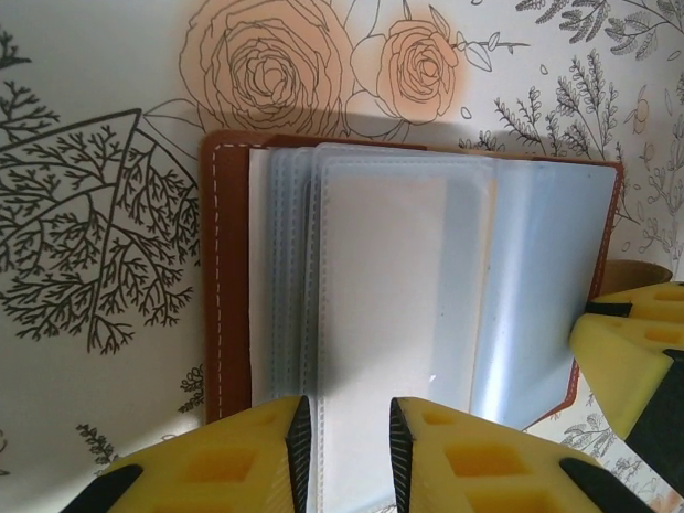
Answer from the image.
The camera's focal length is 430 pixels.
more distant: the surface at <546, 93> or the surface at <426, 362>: The surface at <546, 93>
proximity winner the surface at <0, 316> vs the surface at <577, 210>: The surface at <0, 316>
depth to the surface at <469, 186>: 0.112 meters
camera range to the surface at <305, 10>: 0.094 meters
